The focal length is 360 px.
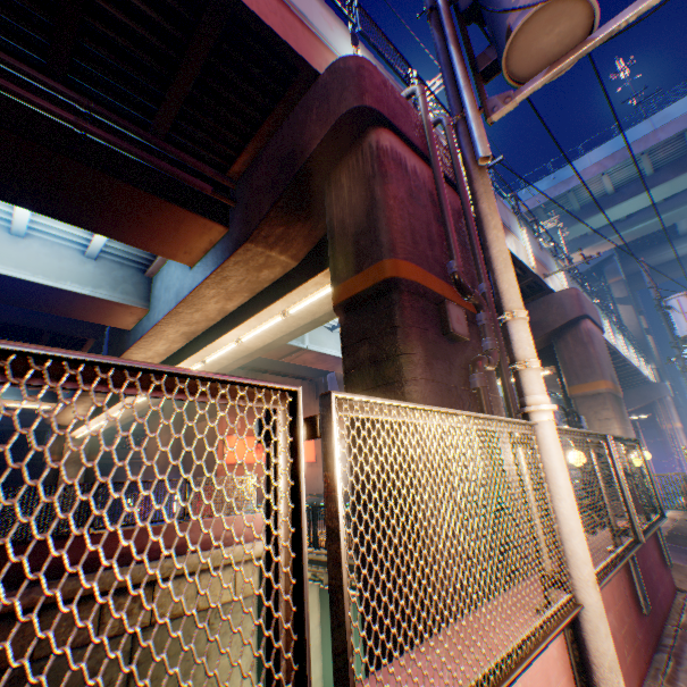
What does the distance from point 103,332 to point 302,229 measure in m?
15.1

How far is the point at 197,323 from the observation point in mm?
11567

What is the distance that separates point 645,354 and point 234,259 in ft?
154

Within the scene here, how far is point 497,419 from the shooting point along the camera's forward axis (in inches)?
90.2

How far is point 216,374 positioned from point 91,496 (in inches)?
15.3

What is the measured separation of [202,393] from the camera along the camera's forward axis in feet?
3.32

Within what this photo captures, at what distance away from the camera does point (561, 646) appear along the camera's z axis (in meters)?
2.41

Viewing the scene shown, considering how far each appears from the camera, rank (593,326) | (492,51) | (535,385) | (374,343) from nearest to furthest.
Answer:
(535,385)
(492,51)
(374,343)
(593,326)

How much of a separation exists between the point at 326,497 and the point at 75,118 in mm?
8498

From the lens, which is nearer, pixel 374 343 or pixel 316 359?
pixel 374 343

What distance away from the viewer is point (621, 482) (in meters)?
4.13

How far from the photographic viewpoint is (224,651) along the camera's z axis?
85 cm

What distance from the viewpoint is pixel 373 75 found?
675 cm

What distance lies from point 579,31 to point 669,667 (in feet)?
19.9

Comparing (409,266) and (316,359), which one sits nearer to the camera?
(409,266)

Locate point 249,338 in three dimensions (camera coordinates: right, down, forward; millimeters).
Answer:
(-2995, -133, 11493)

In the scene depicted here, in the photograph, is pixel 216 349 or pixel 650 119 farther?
pixel 650 119

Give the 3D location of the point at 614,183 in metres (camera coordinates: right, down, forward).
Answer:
(23.66, -13.94, 32.19)

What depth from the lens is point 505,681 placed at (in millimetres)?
1524

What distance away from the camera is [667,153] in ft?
97.1

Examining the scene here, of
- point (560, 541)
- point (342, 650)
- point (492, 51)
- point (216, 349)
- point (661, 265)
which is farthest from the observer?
point (661, 265)

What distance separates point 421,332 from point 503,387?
2.20 m

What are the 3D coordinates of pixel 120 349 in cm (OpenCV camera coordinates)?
(-866, 23, 1403)
